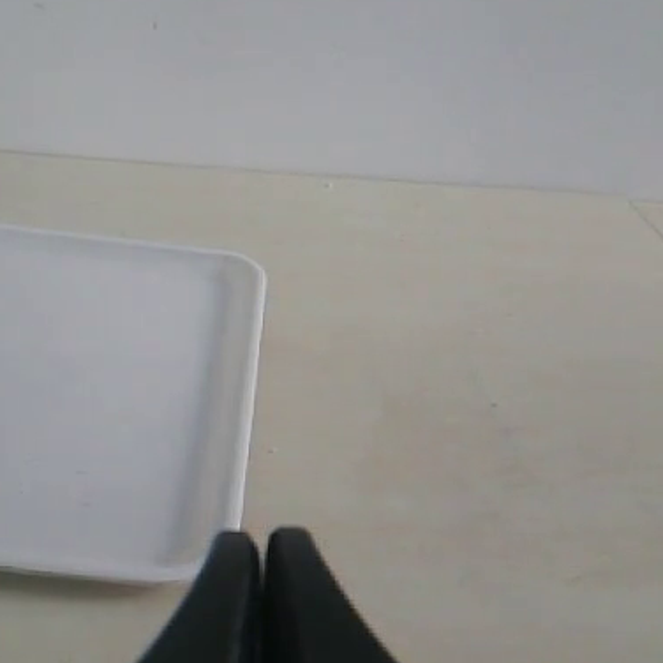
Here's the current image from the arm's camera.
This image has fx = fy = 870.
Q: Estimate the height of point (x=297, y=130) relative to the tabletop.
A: Its height is 1.3 inches.
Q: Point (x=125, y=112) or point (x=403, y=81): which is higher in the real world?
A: Point (x=403, y=81) is higher.
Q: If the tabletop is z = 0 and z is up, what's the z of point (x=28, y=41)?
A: Its height is 3.1 inches.
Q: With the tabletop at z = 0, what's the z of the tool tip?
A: The tips are 6.8 inches up.
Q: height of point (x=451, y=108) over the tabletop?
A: Its height is 2.4 inches.
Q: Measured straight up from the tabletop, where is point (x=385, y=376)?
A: It's 0.0 inches up.
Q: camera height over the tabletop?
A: The camera is at 10.5 inches.
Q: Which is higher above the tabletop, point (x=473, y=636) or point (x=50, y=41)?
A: It's point (x=50, y=41).
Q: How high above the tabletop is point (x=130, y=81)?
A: Its height is 2.3 inches.
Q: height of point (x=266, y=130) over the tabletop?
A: It's 1.2 inches up.
